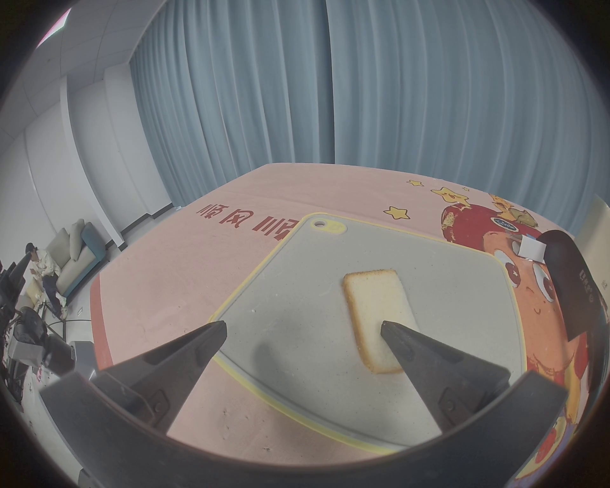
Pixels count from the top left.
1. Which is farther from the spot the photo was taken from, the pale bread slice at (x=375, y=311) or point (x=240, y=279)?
point (x=240, y=279)
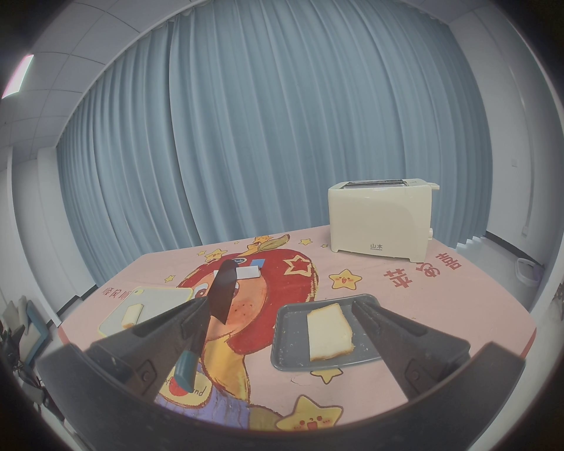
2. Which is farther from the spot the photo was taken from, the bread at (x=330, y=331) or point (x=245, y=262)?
point (x=245, y=262)
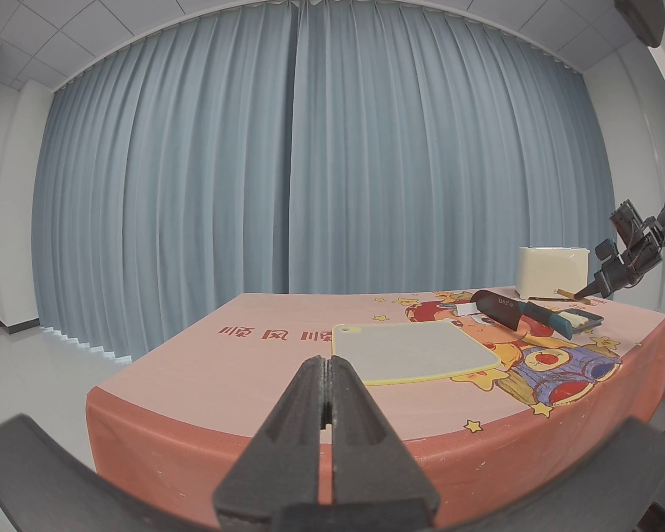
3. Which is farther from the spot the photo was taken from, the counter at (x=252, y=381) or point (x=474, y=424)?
counter at (x=252, y=381)
